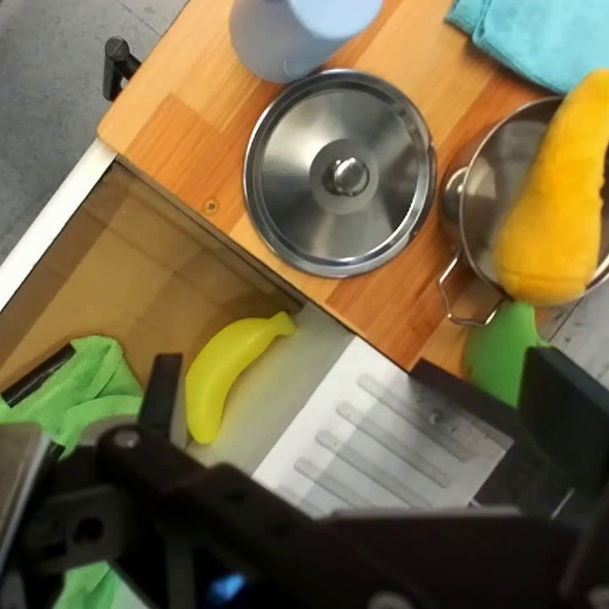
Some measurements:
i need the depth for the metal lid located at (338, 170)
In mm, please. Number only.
297
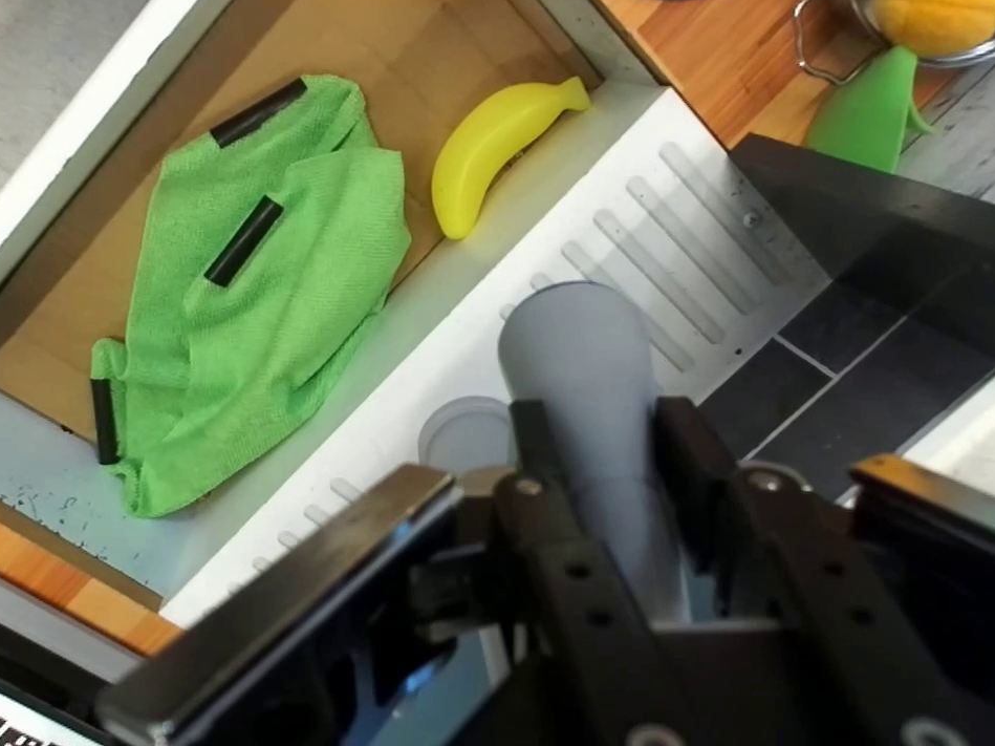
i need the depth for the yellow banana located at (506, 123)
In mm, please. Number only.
370
